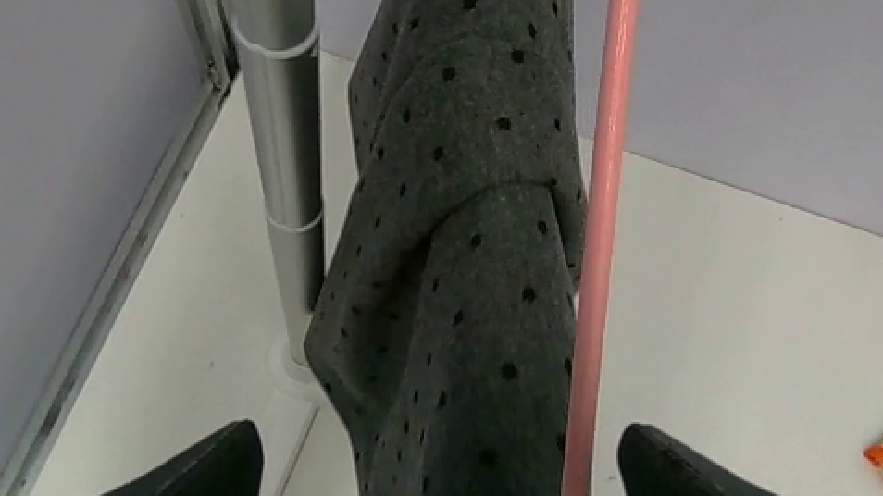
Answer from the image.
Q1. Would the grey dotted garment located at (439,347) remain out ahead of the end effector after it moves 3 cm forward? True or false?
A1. True.

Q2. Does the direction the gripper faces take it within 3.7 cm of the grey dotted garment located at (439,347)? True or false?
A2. True.

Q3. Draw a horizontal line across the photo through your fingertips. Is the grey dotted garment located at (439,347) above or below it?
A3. Above.

